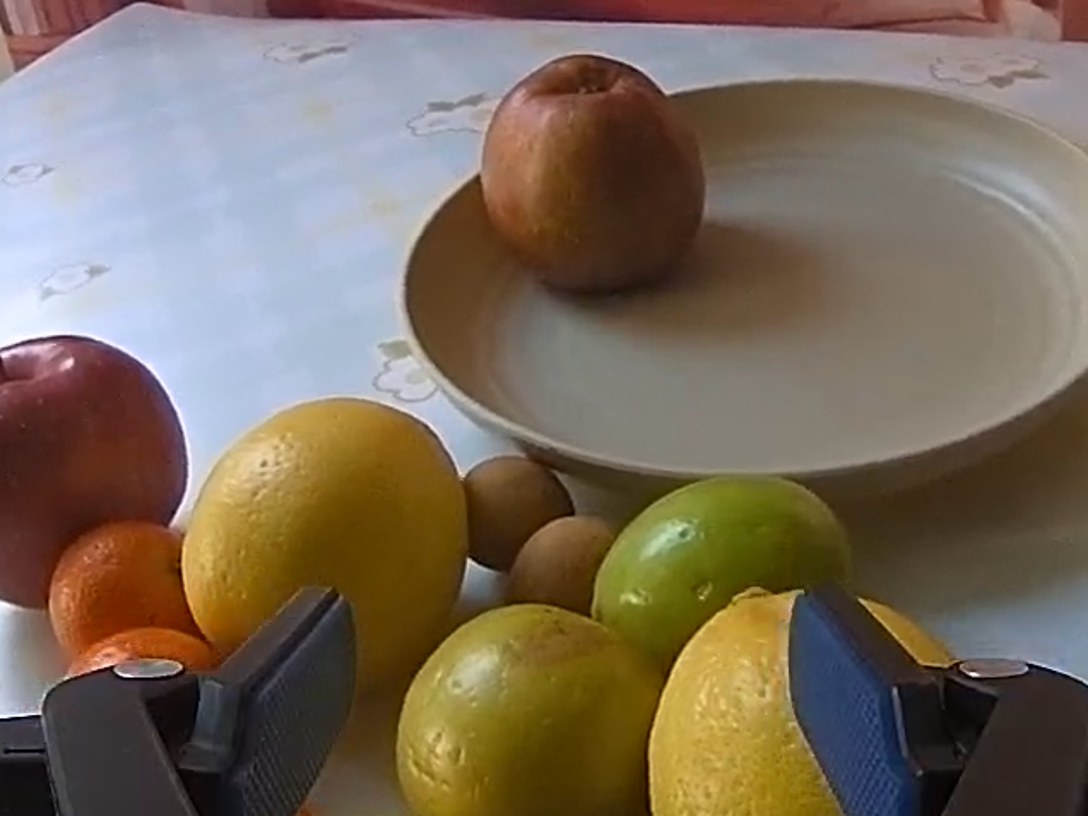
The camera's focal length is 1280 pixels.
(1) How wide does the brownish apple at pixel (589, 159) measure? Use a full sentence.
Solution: Side to side, the width of the brownish apple at pixel (589, 159) is about 6.1 cm.
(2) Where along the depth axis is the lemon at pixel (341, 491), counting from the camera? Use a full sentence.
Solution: The lemon at pixel (341, 491) has a depth from the camera of 23.2 cm.
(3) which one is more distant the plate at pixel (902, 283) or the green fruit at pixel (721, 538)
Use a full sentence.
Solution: Between the plate at pixel (902, 283) and the green fruit at pixel (721, 538), the one lying at greater depth is the plate.
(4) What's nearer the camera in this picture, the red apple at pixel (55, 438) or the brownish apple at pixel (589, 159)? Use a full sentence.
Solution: Comparing the red apple at pixel (55, 438) and the brownish apple at pixel (589, 159), the smaller distance from the camera belongs to the red apple.
